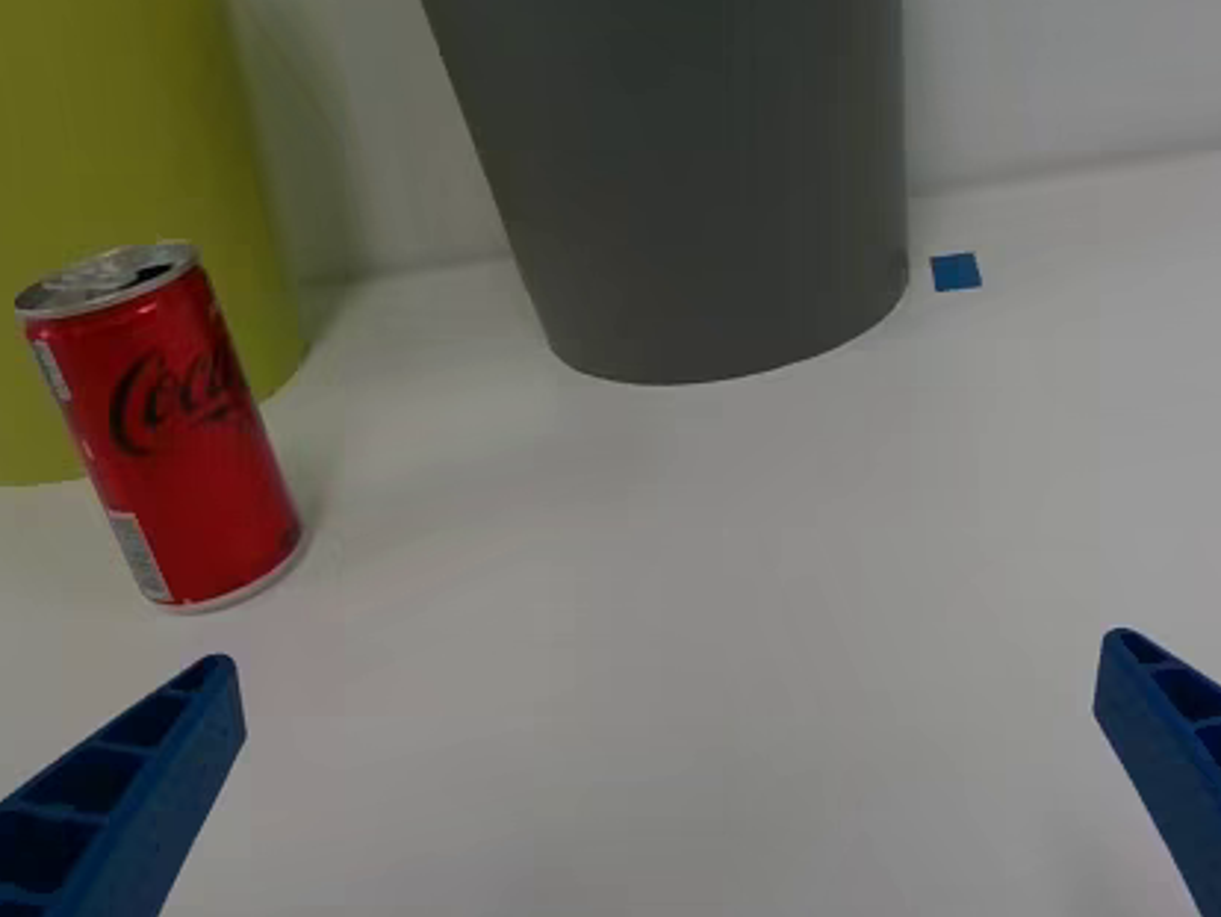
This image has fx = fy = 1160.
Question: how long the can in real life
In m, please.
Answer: 0.111

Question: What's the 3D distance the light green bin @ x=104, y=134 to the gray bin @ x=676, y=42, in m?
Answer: 0.214

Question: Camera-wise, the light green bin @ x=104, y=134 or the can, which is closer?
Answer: can

